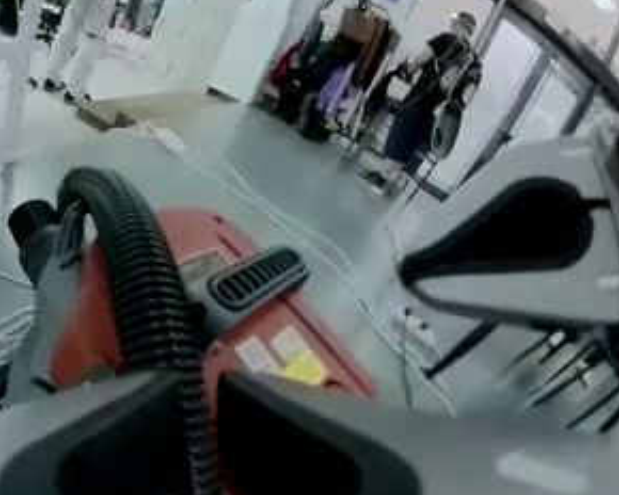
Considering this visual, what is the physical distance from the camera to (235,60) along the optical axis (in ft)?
9.89

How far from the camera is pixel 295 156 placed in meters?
2.42

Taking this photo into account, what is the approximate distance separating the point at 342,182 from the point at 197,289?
2399 millimetres

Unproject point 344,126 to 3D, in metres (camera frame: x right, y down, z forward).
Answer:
(0.434, -1.318, 3.541)

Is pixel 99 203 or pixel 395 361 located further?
pixel 395 361

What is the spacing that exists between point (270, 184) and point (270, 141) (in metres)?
0.88

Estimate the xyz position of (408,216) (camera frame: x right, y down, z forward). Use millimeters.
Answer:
(801, -238, 2693)

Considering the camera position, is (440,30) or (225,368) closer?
(225,368)

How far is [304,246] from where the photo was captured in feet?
4.39

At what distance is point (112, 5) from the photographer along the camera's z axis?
1.54 m

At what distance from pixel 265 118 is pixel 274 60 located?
2.391 feet

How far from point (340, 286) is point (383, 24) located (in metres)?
2.98

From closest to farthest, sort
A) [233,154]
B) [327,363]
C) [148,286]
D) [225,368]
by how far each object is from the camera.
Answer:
[148,286]
[225,368]
[327,363]
[233,154]

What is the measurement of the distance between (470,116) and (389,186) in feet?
6.24

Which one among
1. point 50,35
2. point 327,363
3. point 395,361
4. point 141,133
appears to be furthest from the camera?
point 50,35

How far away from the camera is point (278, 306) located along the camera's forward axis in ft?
0.85

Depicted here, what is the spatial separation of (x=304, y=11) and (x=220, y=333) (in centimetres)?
391.5

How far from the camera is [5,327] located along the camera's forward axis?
41.0cm

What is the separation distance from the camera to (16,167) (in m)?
0.68

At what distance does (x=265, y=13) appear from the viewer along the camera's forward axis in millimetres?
2833

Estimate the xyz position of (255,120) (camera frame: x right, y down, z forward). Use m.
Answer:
(-0.449, -1.155, 2.772)

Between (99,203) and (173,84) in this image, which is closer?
(99,203)

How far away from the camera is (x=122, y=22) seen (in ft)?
10.33
